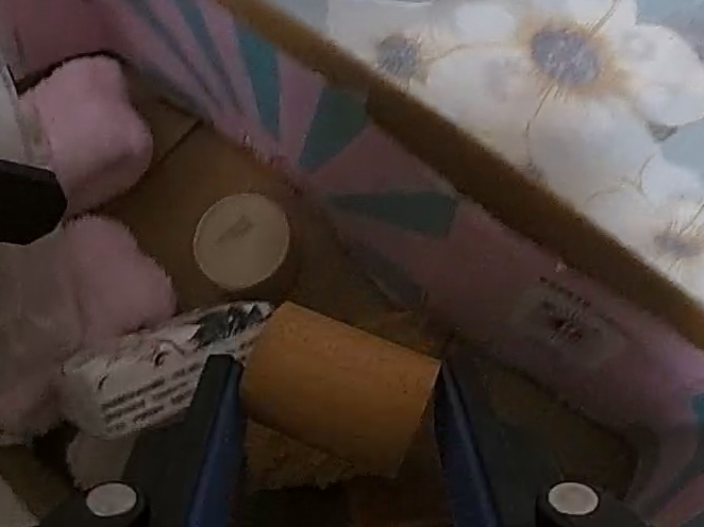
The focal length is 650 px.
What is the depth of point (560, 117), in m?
0.242
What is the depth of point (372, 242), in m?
0.187
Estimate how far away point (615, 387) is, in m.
0.155
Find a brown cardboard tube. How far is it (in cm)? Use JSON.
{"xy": [338, 386], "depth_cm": 10.7}
